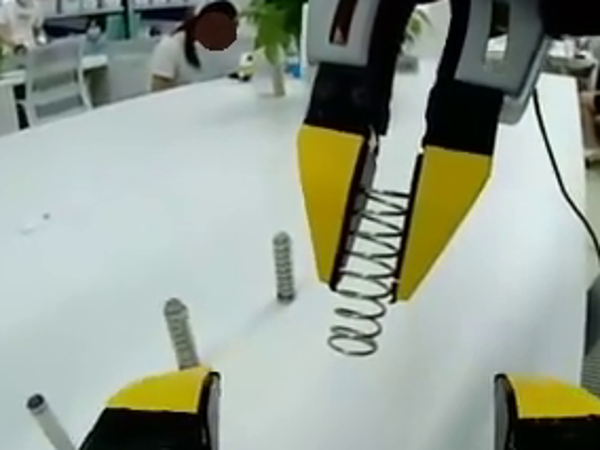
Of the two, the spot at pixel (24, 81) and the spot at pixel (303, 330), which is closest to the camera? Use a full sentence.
For the spot at pixel (24, 81) versus the spot at pixel (303, 330), closer to the camera is the spot at pixel (303, 330).

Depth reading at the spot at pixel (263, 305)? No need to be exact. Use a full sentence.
The range from the camera to the spot at pixel (263, 305) is 14 inches.

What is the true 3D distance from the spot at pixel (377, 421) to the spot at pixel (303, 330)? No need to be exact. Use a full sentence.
The distance of the spot at pixel (377, 421) from the spot at pixel (303, 330) is about 4 inches.

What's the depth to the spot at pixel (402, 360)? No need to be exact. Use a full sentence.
The camera is separated from the spot at pixel (402, 360) by 11 inches.

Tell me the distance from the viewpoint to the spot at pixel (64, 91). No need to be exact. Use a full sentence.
The spot at pixel (64, 91) sits 108 inches from the camera.

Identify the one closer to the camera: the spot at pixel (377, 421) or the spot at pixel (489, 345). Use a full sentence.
Between the spot at pixel (377, 421) and the spot at pixel (489, 345), the lens is nearest to the spot at pixel (377, 421).

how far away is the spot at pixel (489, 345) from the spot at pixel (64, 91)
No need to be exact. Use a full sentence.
The vector from the spot at pixel (64, 91) to the spot at pixel (489, 345) has a length of 126 inches.

